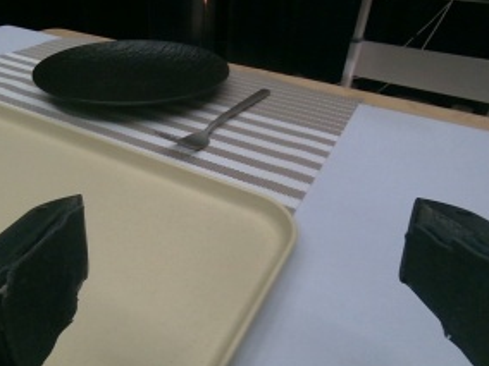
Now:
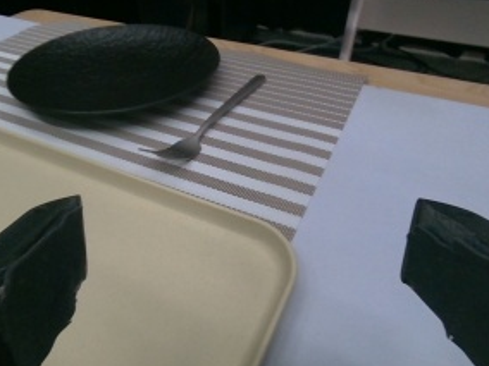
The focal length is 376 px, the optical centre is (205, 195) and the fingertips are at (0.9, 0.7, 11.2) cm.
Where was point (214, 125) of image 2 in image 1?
[222, 125]
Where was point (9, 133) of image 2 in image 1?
[34, 117]
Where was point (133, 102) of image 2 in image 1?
[149, 98]
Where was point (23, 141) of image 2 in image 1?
[47, 124]
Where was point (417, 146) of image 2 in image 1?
[408, 154]
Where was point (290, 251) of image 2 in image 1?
[291, 222]
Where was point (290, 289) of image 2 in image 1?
[286, 257]
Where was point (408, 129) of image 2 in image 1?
[400, 140]
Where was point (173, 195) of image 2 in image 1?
[185, 172]
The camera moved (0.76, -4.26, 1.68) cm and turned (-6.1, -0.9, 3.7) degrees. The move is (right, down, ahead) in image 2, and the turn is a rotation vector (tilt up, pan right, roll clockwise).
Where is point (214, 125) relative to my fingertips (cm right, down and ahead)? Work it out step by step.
Same point in image 1: (222, 125)
Lens distortion: small
Without the rotation = (222, 125) rotated by (6.1, 0.9, -3.7) degrees = (222, 81)
Disparity in y = 81 − 125 = -44 px
Pixels from centre = 81 − 195 = -114 px
Depth = (focal length × move down − pixels from centre × move ahead) / disparity = (376 × (-4.26) − (-114) × 1.68) / (-44) = (-1601.76 − (-191.52)) / (-44) = -1410.24 / (-44) = 32.1 cm
Right of the camera = (x − centre x) × depth / focal length = (214 − 205) × 32.1 / 376 = 0.8 cm
Down from the camera = (y − centre y) × depth / focal length = (125 − 195) × 32.1 / 376 = -6.0 cm
Offset = (right, down, depth) − fingertips = (0.8, -6.0, 32.1) − (0.9, 0.7, 11.2) = (-0.1, -6.7, 20.9) cm
Between the fingers? no
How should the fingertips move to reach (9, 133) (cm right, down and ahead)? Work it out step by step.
Same point in image 1: (34, 117)
Lens distortion: small
Without the rotation = (34, 117) rotated by (6.1, 0.9, -3.7) degrees = (31, 86)
Disparity in y = 86 − 133 = -47 px
Pixels from centre = 86 − 195 = -109 px
Depth = (focal length × move down − pixels from centre × move ahead) / disparity = (376 × (-4.26) − (-109) × 1.68) / (-47) = (-1601.76 − (-183.12)) / (-47) = -1418.64 / (-47) = 30.2 cm
Right of the camera ≈ -15.9 cm
Down from the camera ≈ -5.0 cm
Offset = (right, down, depth) − fingertips = (-15.9, -5.0, 30.2) − (0.9, 0.7, 11.2) = (-16.8, -5.7, 19.0) cm
Between the fingers? no
